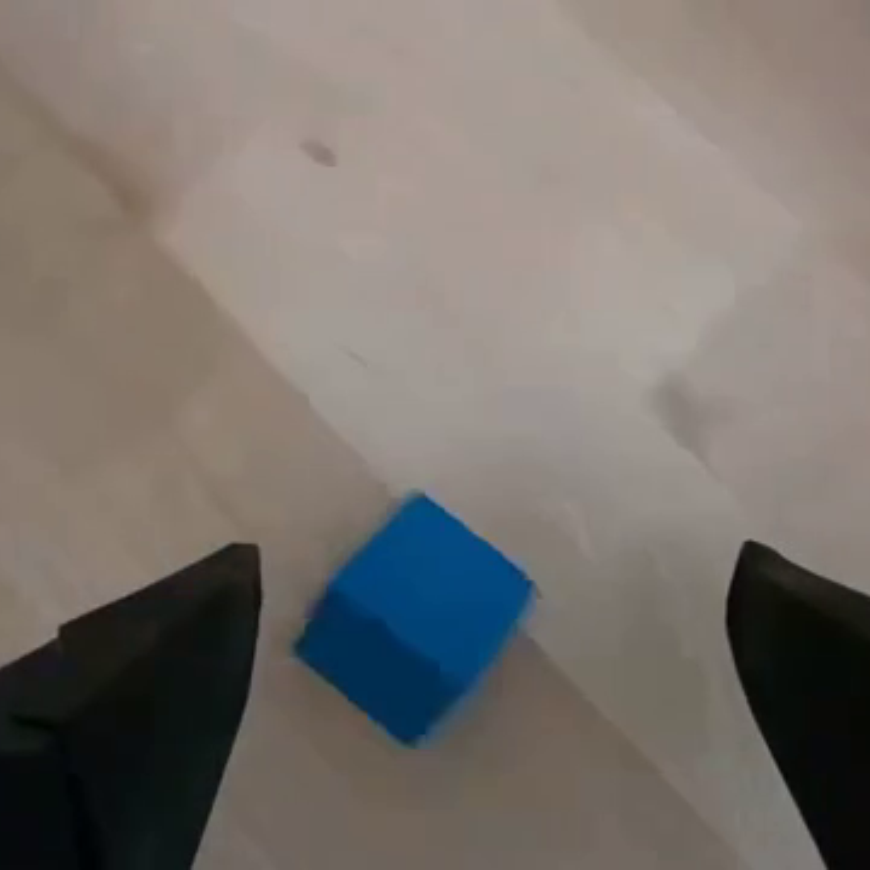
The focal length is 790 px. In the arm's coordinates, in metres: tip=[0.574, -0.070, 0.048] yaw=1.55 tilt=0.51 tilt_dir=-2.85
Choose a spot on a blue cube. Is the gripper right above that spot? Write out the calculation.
Blue cube: pixel (414, 615)
Where the gripper would land: (517, 561)
Offset right in the picture ≈ -0.018 m
Offset up in the picture ≈ -0.009 m
Picture right, in the arm's axes = (cos(yaw), sin(yaw)) = (cos(1.55), sin(1.55)) = (0.021, 1.000)
Picture up, in the arm's axes = (-sin(yaw), cos(yaw)) = (-1.000, 0.021)
Move = offset right · picture right + offset up · picture up = -0.018 · (0.021, 1.000) + (-0.009) · (-1.000, 0.021) = (0.009, -0.018) m
Target = tip + move = (0.574, -0.070) + (0.009, -0.018) = (0.583, -0.088) m
Distance to move = √(0.009² + (-0.018)²) = 0.02012 m
Lined up (within 0.02 m)? 0.02012 ≥ 0.02, so no
